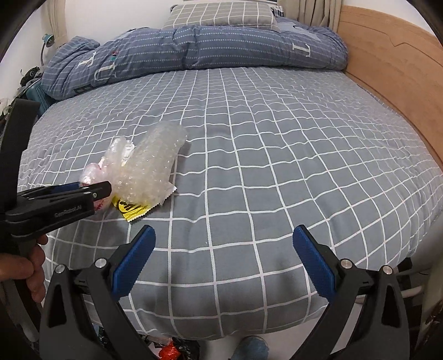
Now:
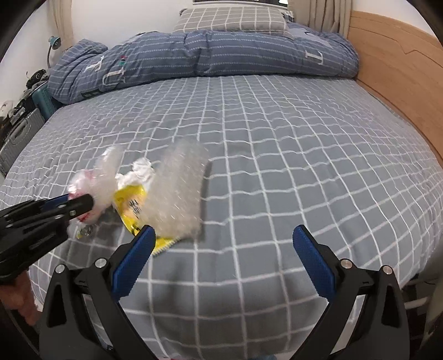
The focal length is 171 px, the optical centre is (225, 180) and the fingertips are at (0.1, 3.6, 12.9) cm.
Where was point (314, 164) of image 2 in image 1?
[291, 144]
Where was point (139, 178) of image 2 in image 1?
[123, 158]
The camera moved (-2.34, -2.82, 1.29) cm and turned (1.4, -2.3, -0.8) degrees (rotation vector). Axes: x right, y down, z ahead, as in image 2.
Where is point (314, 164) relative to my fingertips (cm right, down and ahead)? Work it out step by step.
Match in image 1: (291, 144)
Lens distortion: too large to triangulate
Estimated depth: about 26.6 cm
Right of the camera: about 15.2 cm
Down from the camera: about -2.7 cm
From the fingertips = (right, down, depth) - fingertips = (15.2, -2.7, 26.6) - (0.1, 3.6, 12.9) = (15.1, -6.3, 13.7) cm
Would the fingertips close on that exact spot? no
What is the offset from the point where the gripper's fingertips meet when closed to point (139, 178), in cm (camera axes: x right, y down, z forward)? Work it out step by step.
Match in image 1: (123, 158)
Lens distortion: too large to triangulate
Estimated depth: about 22.1 cm
Right of the camera: about -12.3 cm
Down from the camera: about -0.3 cm
From the fingertips = (right, down, depth) - fingertips = (-12.3, -0.3, 22.1) - (0.1, 3.6, 12.9) = (-12.4, -3.9, 9.2) cm
Would the fingertips close on that exact spot? no
